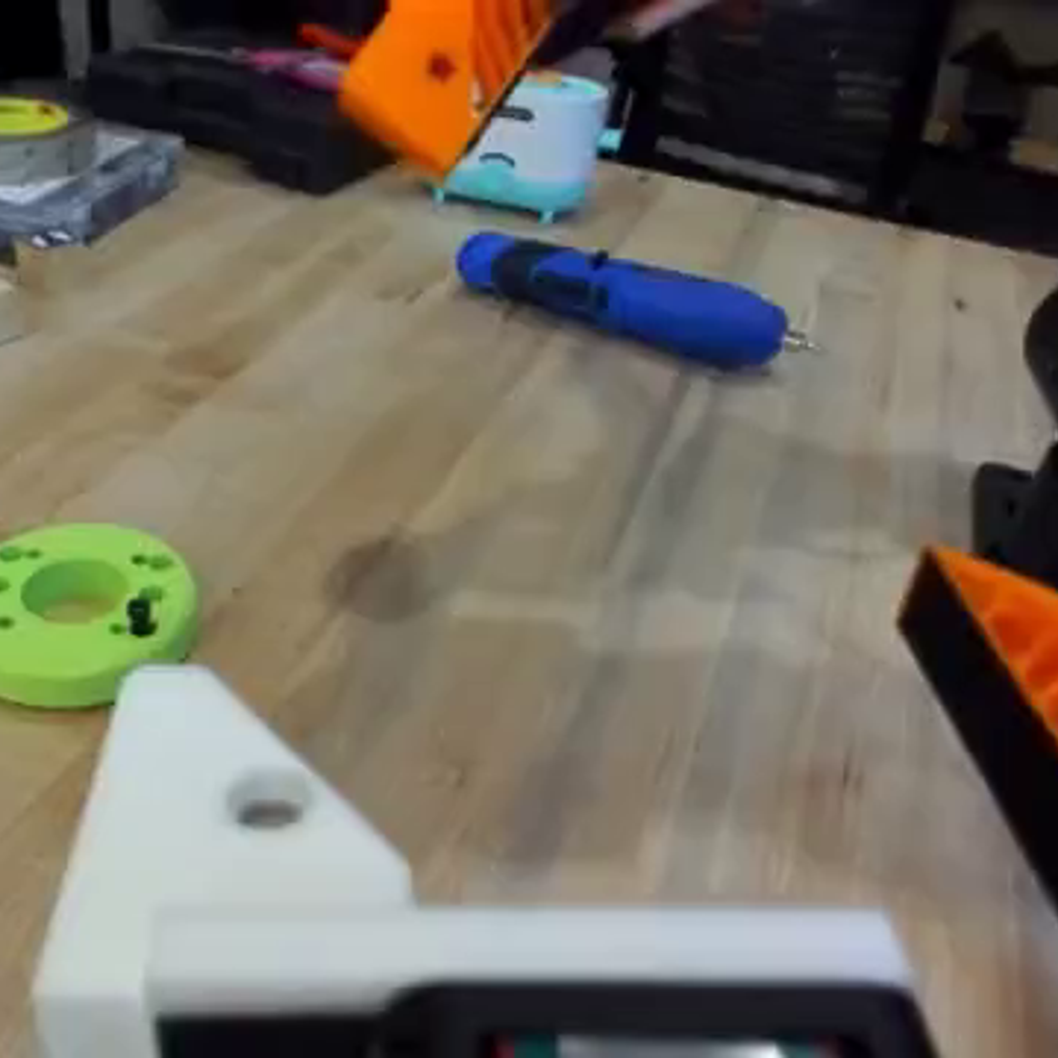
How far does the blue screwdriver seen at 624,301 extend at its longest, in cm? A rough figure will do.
21 cm
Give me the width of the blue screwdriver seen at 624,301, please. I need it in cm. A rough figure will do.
4 cm
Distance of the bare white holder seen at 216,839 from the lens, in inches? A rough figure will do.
5 in
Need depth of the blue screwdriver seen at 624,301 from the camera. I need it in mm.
637 mm
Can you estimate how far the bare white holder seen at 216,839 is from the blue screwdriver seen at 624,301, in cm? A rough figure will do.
56 cm
